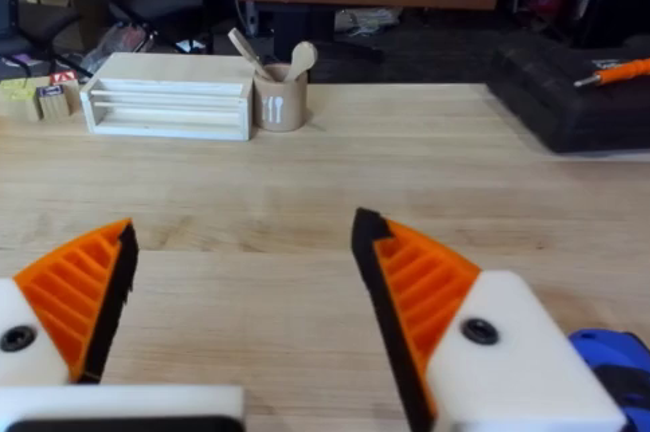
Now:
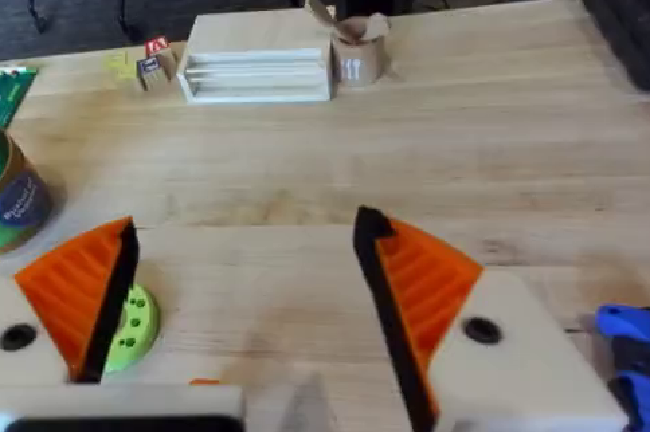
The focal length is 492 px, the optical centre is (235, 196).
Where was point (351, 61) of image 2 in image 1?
[273, 99]
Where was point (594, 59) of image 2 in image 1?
[505, 128]
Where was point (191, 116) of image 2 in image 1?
[89, 144]
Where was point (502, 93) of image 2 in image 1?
[425, 146]
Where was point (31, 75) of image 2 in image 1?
out of view
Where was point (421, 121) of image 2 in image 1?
[344, 163]
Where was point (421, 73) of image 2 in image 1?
[342, 126]
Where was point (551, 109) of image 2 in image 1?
[474, 162]
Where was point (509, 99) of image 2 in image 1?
[432, 152]
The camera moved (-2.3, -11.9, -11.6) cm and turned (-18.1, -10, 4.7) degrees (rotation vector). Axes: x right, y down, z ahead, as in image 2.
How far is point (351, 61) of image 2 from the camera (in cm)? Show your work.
In image 1: (273, 99)
Lens distortion: small
With the camera's turn undone = (273, 99) rotated by (18.1, 10, -4.7) degrees = (356, -93)
Shift in y = -93 - 61 = -154 px
Pixels from centre = -93 - 196 = -289 px
Depth = (focal length * move down - pixels from centre * move ahead) / shift = (492 * (-11.9) - (-289) * (-11.6)) / (-154) = (-5854.8 - 3352.4) / (-154) = -9207.2 / (-154) = 59.8 cm
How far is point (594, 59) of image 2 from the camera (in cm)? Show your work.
In image 1: (505, 128)
Lens distortion: small
With the camera's turn undone = (505, 128) rotated by (18.1, 10, -4.7) degrees = (658, -99)
Shift in y = -99 - 59 = -158 px
Pixels from centre = -99 - 196 = -295 px
Depth = (focal length * move down - pixels from centre * move ahead) / shift = (492 * (-11.9) - (-295) * (-11.6)) / (-158) = (-5854.8 - 3422) / (-158) = -9276.8 / (-158) = 58.7 cm
